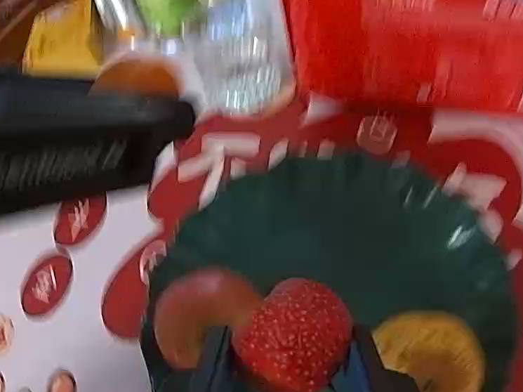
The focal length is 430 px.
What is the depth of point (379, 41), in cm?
30.8
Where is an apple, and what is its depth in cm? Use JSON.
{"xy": [190, 310], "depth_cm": 22.7}
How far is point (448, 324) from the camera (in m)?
0.21
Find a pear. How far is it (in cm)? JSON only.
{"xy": [432, 358], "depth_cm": 19.5}
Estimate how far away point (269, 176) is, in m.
0.32
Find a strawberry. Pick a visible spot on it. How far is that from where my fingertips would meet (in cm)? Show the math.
Where the fingertips would meet: pixel (291, 343), depth ≈ 12.9 cm
Strawberry: pixel (292, 336), depth ≈ 11.0 cm
Ahead = object depth - fingertip depth = 11.0 - 12.9 = -1.9 cm
Right of the fingertips ≈ 0.0 cm
Down from the fingertips ≈ -0.7 cm
Straight-line distance = sqrt(ahead^2 + right^2 + down^2) = sqrt((-1.9)^2 + 0.0^2 + (-0.7)^2) = 2.0 cm
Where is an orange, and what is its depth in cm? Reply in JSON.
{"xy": [137, 74], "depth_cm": 15.5}
